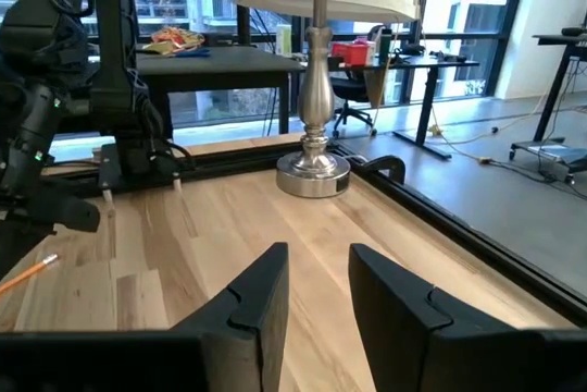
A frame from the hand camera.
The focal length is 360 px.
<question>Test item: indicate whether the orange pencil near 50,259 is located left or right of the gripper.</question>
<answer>Hmm, left.</answer>
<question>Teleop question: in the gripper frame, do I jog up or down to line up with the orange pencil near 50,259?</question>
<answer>It's down.</answer>
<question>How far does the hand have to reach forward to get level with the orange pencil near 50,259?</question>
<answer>265 mm.</answer>
